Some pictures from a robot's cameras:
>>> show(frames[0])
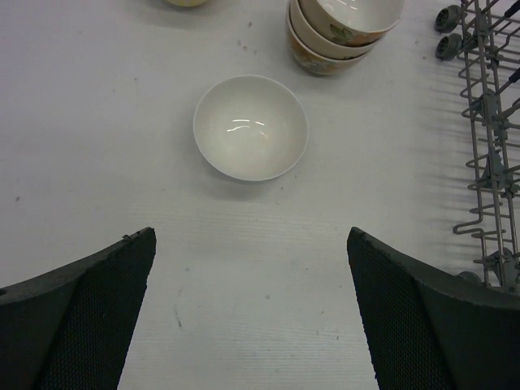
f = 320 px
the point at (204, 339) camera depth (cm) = 32.7
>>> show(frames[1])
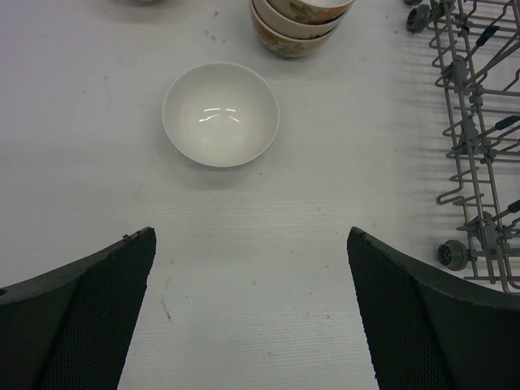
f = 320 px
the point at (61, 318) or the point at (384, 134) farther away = point at (384, 134)
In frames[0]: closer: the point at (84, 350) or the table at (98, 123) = point at (84, 350)
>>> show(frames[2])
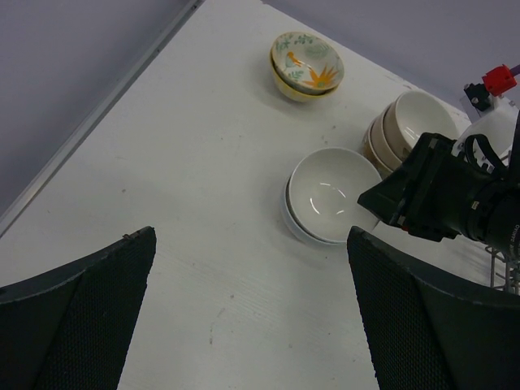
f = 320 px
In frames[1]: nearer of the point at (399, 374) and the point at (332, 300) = point at (399, 374)
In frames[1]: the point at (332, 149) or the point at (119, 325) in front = point at (119, 325)
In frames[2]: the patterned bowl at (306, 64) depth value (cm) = 55.1
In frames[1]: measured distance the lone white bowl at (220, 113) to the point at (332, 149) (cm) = 14.5
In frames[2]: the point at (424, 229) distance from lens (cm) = 31.9
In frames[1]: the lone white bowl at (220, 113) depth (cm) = 38.5
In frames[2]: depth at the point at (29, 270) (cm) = 34.2
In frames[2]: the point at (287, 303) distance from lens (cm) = 40.1
